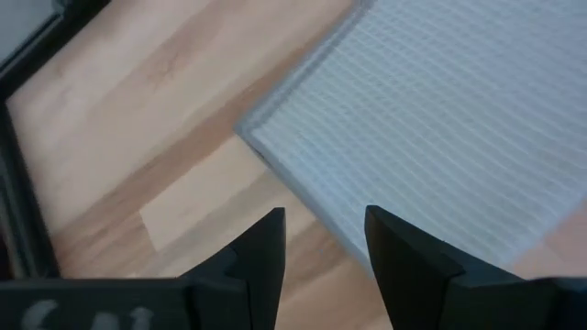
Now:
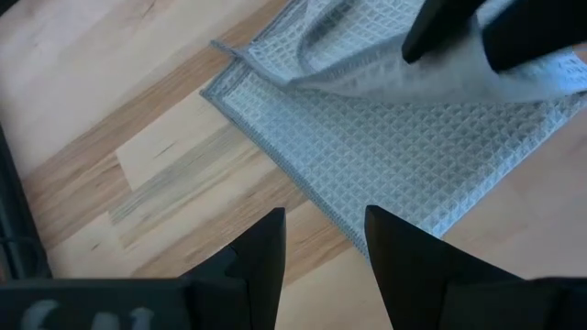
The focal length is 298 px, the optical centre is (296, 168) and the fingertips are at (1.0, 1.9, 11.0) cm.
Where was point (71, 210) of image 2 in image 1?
[100, 270]
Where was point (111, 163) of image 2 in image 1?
[136, 223]
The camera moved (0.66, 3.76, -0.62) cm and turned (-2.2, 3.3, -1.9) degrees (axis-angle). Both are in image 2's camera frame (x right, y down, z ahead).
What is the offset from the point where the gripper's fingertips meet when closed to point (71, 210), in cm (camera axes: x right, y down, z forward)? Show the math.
Same point in image 1: (100, 270)
Lens distortion: small
Without the rotation = (100, 270) rotated by (2.2, -3.3, 1.9) degrees = (74, 254)
Parallax in y = 254 - 210 = 44 px
Pixels from centre = 254 - 168 = 86 px
Depth = (focal length * move down - pixels from centre * move ahead) / parallax = (298 * 3.76 - 86 * (-0.62)) / 44 = (1120.48 - (-53.32)) / 44 = 1173.8 / 44 = 26.7 cm
Right of the camera: about -20.4 cm
Down from the camera: about 3.8 cm
Offset = (right, down, depth) - fingertips = (-20.4, 3.8, 26.7) - (1.0, 1.9, 11.0) = (-21.4, 1.9, 15.7) cm
Between the fingers? no
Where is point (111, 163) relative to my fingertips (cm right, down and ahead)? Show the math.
Same point in image 1: (136, 223)
Lens distortion: small
Without the rotation = (136, 223) rotated by (2.2, -3.3, 1.9) degrees = (113, 207)
Parallax in y = 207 - 163 = 44 px
Pixels from centre = 207 - 168 = 39 px
Depth = (focal length * move down - pixels from centre * move ahead) / parallax = (298 * 3.76 - 39 * (-0.62)) / 44 = (1120.48 - (-24.18)) / 44 = 1144.66 / 44 = 26.0 cm
Right of the camera: about -16.4 cm
Down from the camera: about -0.4 cm
Offset = (right, down, depth) - fingertips = (-16.4, -0.4, 26.0) - (1.0, 1.9, 11.0) = (-17.4, -2.3, 15.0) cm
Between the fingers? no
